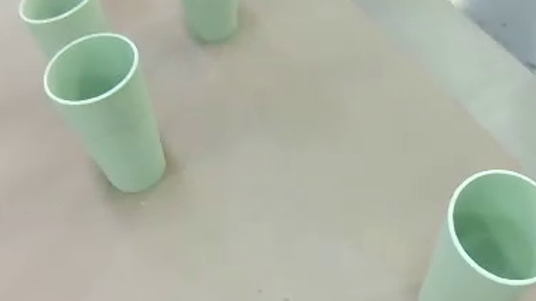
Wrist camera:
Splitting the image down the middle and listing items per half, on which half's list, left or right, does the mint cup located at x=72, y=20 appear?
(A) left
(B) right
(A)
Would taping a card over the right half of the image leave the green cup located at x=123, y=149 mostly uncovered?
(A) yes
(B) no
(A)
